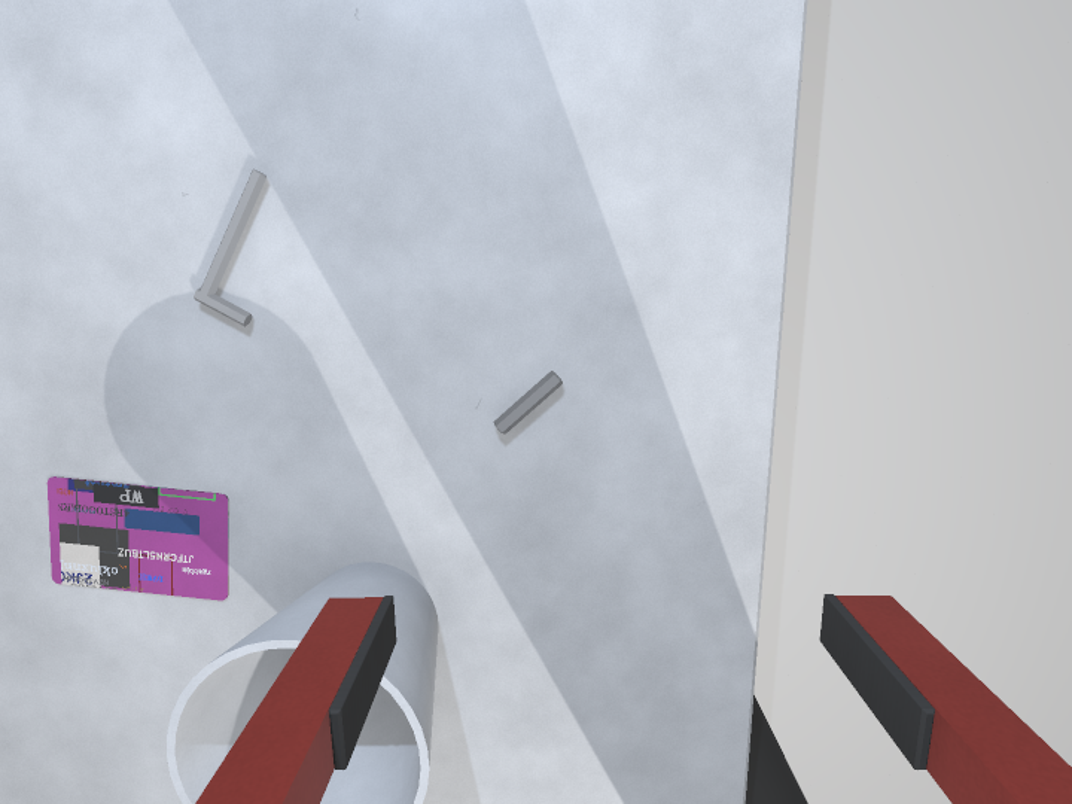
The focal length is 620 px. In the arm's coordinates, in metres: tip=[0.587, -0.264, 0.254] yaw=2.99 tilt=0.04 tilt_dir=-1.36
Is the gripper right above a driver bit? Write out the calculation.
Driver bit: at (527, 402)
Spot straight below the gripper: (578, 439)
Gap right in the image ≈ -0.022 m
Gap up in the image ≈ 0.018 m
Image right, in the arm's axes = (cos(yaw), sin(yaw)) = (cos(2.99), sin(2.99)) = (-0.989, 0.151)
Image up, in the arm's axes = (-sin(yaw), cos(yaw)) = (-0.151, -0.989)
Move = gap right × image right + gap up × image up = -0.022 × (-0.989, 0.151) + 0.018 × (-0.151, -0.989) = (0.019, -0.021) m
Goal = tip + move = (0.587, -0.264) + (0.019, -0.021) = (0.606, -0.285) m
Distance to move = √(0.019² + (-0.021)²) = 0.028 m
Lined up (within 0.02 m)? 0.028 ≥ 0.02, so no
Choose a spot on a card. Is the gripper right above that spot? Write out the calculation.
Card: at (139, 538)
Spot straight below the gripper: (578, 439)
Gap right in the image ≈ -0.208 m
Gap up in the image ≈ -0.047 m
Image right, in the arm's axes = (cos(yaw), sin(yaw)) = (cos(2.99), sin(2.99)) = (-0.989, 0.151)
Image up, in the arm's axes = (-sin(yaw), cos(yaw)) = (-0.151, -0.989)
Move = gap right × image right + gap up × image up = -0.208 × (-0.989, 0.151) + (-0.047) × (-0.151, -0.989) = (0.213, 0.015) m
Goal = tip + move = (0.587, -0.264) + (0.213, 0.015) = (0.800, -0.249) m
Distance to move = √(0.213² + 0.015²) = 0.214 m
Lined up (within 0.02 m)? 0.214 ≥ 0.02, so no
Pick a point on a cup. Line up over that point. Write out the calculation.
Cup: at (386, 727)
Spot straight below the gripper: (578, 439)
Gap right in the image ≈ -0.086 m
Gap up in the image ≈ -0.121 m
Image right, in the arm's axes = (cos(yaw), sin(yaw)) = (cos(2.99), sin(2.99)) = (-0.989, 0.151)
Image up, in the arm's axes = (-sin(yaw), cos(yaw)) = (-0.151, -0.989)
Move = gap right × image right + gap up × image up = -0.086 × (-0.989, 0.151) + (-0.121) × (-0.151, -0.989) = (0.103, 0.107) m
Goal = tip + move = (0.587, -0.264) + (0.103, 0.107) = (0.690, -0.157) m
Distance to move = √(0.103² + 0.107²) = 0.149 m
Lined up before the move (within 0.02 m)? 0.149 ≥ 0.02, so no
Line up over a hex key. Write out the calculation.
Hex key: at (227, 252)
Spot straight below the gripper: (578, 439)
Gap right in the image ≈ -0.150 m
Gap up in the image ≈ 0.084 m
Image right, in the arm's axes = (cos(yaw), sin(yaw)) = (cos(2.99), sin(2.99)) = (-0.989, 0.151)
Image up, in the arm's axes = (-sin(yaw), cos(yaw)) = (-0.151, -0.989)
Move = gap right × image right + gap up × image up = -0.150 × (-0.989, 0.151) + 0.084 × (-0.151, -0.989) = (0.136, -0.106) m
Goal = tip + move = (0.587, -0.264) + (0.136, -0.106) = (0.723, -0.370) m
Distance to move = √(0.136² + (-0.106)²) = 0.172 m
Lined up before the move (within 0.02 m)? 0.172 ≥ 0.02, so no
